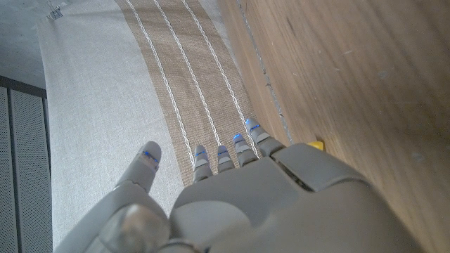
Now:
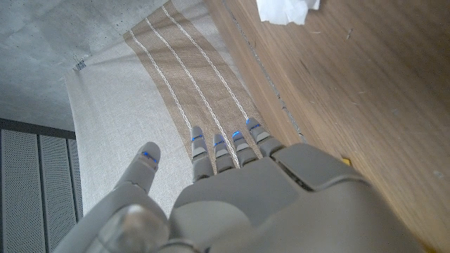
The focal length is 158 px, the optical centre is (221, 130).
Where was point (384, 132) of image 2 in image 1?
[364, 105]
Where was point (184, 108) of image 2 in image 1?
[169, 78]
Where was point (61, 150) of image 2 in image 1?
[35, 110]
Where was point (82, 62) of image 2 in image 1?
[58, 10]
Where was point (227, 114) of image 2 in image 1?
[214, 90]
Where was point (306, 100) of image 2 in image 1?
[289, 72]
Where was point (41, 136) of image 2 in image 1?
[12, 92]
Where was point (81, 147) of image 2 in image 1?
[52, 107]
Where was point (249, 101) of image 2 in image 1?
[239, 80]
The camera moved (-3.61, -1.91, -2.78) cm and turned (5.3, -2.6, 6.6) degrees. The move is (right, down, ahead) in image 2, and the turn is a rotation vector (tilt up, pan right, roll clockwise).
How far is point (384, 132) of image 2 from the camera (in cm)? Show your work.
In image 1: (364, 105)
Lens distortion: small
Corrected for the turn = (364, 105) rotated by (-5.3, 2.6, -6.6) degrees = (372, 102)
Parallax in y = 102 - 132 = -30 px
Pixels from centre = 102 - 130 = -28 px
Depth = (focal length × move down - pixels from centre × move ahead) / parallax = (158 × (-1.91) - (-28) × (-2.78)) / (-30) = (-301.78 - 77.84) / (-30) = -379.62 / (-30) = 12.7 cm
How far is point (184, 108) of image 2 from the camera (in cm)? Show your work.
In image 1: (169, 78)
Lens distortion: small, but non-square pixels can throw off triangulation
Depth by eye ≈ 65.1 cm
